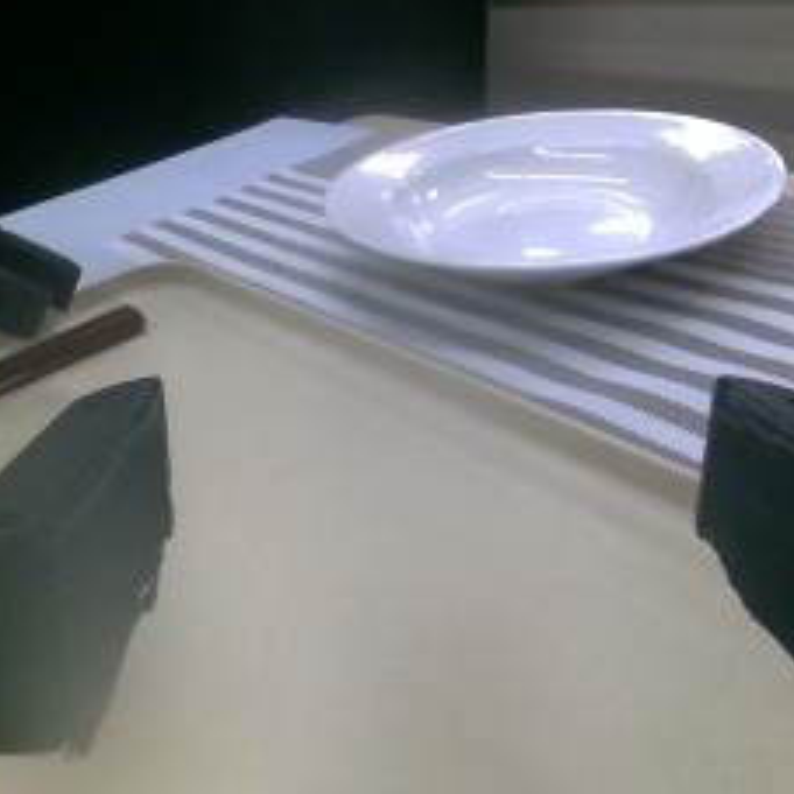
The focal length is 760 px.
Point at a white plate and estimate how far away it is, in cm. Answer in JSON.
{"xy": [543, 194], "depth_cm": 41.5}
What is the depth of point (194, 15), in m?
0.92
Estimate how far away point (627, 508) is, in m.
0.21
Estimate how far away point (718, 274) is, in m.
0.33
